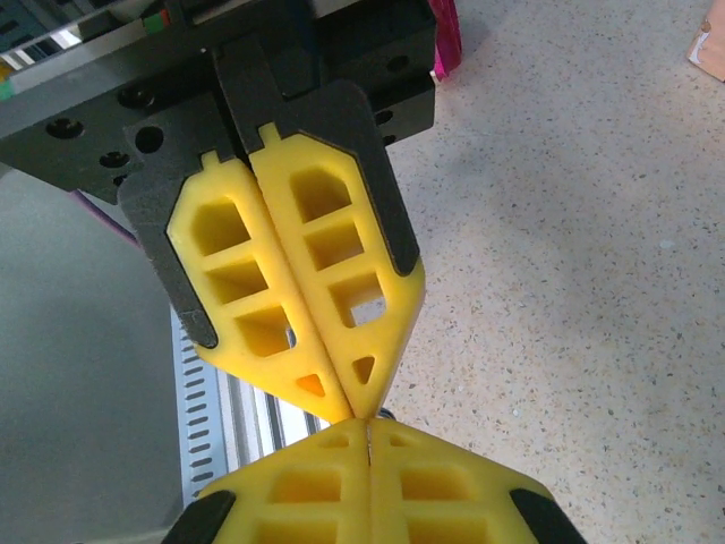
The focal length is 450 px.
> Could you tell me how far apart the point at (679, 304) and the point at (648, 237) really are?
57 mm
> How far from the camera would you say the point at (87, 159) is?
102 mm
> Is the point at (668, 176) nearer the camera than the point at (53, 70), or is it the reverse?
The point at (53, 70)
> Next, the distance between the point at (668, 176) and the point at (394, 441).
387 mm
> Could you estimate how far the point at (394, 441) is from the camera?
80 mm
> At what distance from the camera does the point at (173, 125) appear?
89 mm
